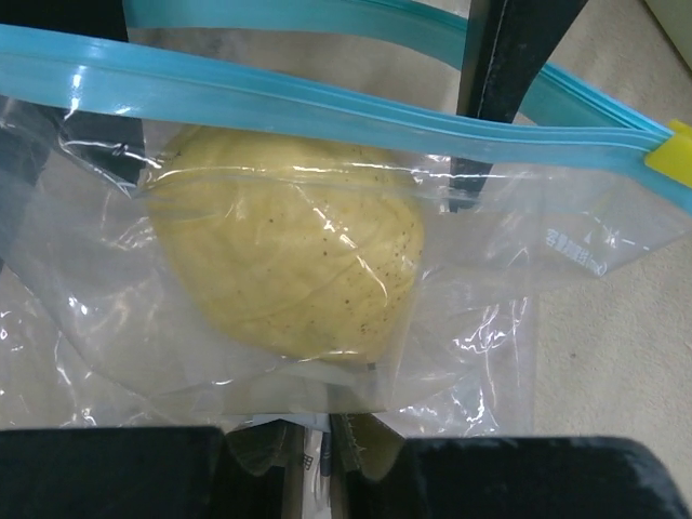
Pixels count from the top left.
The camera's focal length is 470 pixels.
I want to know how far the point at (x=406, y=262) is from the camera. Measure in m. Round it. Approx. 0.11 m.
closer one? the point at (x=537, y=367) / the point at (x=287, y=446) The point at (x=287, y=446).
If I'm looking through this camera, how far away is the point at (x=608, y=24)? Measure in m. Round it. Approx. 0.17 m.
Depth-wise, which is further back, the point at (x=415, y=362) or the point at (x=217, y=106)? The point at (x=415, y=362).
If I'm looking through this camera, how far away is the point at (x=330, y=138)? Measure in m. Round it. Approx. 0.09 m.
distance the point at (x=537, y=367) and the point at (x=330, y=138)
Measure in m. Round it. Approx. 0.13 m.
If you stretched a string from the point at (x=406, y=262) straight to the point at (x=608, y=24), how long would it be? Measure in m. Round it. Approx. 0.13 m.
